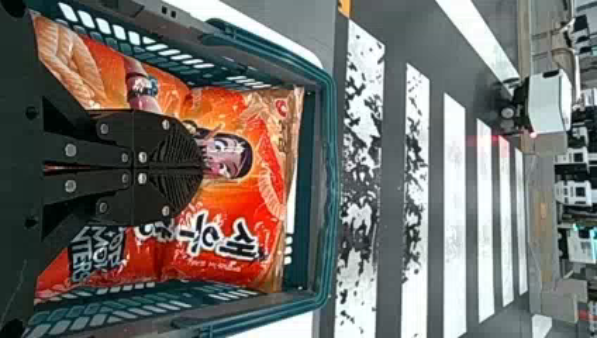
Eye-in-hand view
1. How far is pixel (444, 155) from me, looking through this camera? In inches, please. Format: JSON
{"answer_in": 108.8}
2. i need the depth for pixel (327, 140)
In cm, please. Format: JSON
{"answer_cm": 27.2}
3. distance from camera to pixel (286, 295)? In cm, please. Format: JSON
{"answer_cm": 24.3}
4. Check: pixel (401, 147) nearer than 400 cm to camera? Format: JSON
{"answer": true}
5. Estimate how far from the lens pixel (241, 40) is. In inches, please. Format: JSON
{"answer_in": 8.4}
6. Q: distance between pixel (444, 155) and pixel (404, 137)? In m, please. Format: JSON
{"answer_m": 0.740}
